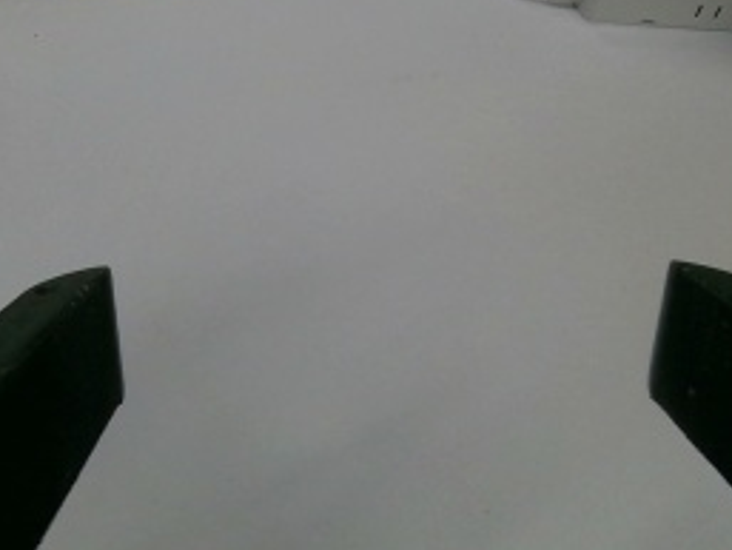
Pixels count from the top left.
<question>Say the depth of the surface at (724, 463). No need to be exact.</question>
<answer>Roughly 9cm</answer>
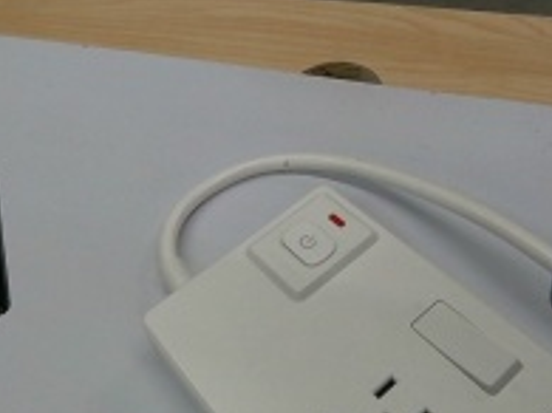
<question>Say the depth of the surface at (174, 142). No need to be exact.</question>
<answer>Roughly 29cm</answer>
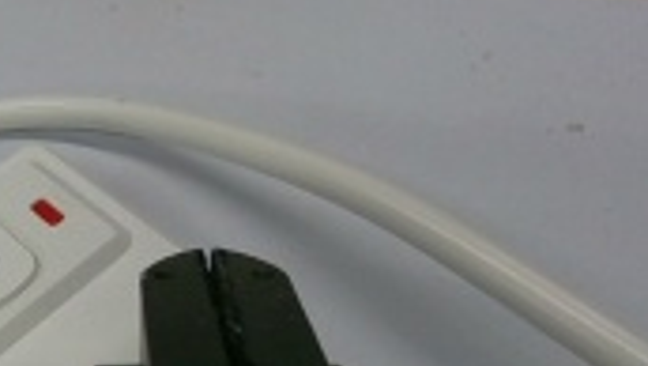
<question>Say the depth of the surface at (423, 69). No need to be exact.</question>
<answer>Roughly 19cm</answer>
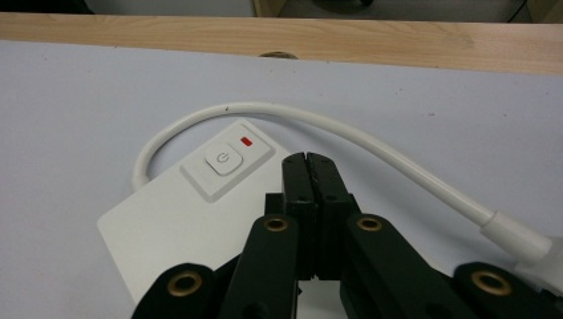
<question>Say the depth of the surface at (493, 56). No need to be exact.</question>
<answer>Roughly 22cm</answer>
